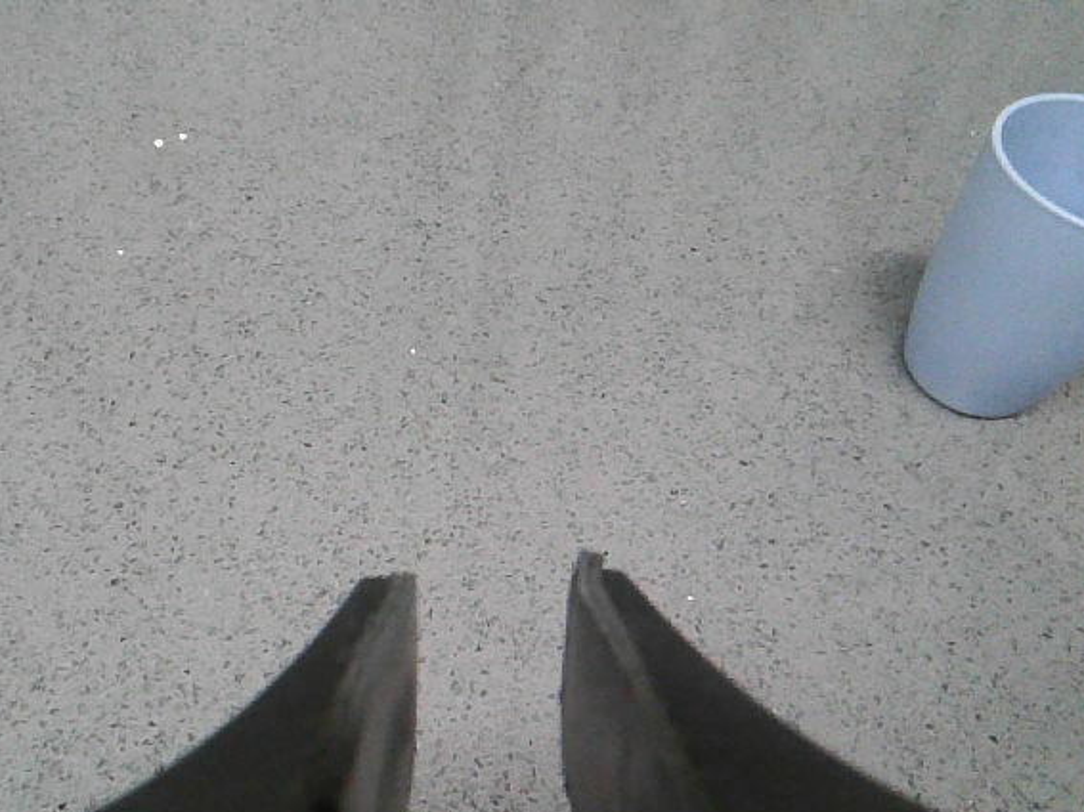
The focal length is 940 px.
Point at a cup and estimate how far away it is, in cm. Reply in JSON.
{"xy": [1006, 320], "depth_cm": 32.7}
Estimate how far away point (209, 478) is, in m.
0.338
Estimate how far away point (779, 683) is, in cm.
30.4
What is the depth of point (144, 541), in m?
0.321
